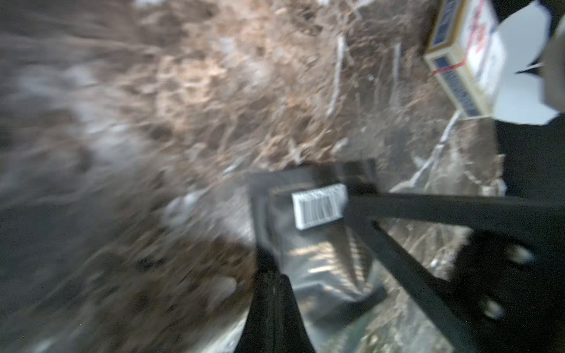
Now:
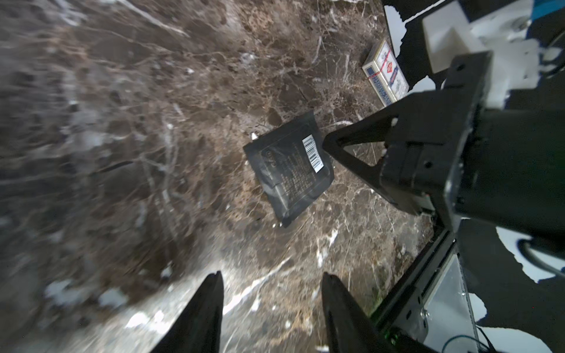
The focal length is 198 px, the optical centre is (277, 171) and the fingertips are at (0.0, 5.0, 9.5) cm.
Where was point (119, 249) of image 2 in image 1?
out of view
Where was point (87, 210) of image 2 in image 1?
out of view
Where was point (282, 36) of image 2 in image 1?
[254, 95]
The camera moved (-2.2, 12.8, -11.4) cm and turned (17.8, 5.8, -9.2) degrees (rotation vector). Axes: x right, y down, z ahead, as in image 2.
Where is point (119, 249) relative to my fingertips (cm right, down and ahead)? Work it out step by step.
Same point in image 1: out of view, so can't triangulate
Estimated depth ≈ 11.9 cm
Right of the camera ≈ -9.5 cm
Down from the camera ≈ 4.4 cm
Offset = (right, down, depth) − fingertips = (-9.5, 4.4, 11.9) − (0.0, 5.0, 9.5) = (-9.5, -0.6, 2.4) cm
Between the fingers? no
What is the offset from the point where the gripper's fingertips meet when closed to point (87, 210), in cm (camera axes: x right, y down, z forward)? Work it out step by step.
Same point in image 1: out of view, so can't triangulate
Estimated depth ≈ 11.3 cm
Right of the camera = (x − centre x) × depth ÷ focal length = (87 − 277) × 11.3 ÷ 198 = -10.8 cm
Down from the camera = (y − centre y) × depth ÷ focal length = (210 − 171) × 11.3 ÷ 198 = 2.2 cm
Offset = (right, down, depth) − fingertips = (-10.8, 2.2, 11.3) − (0.0, 5.0, 9.5) = (-10.8, -2.8, 1.8) cm
Between the fingers? no
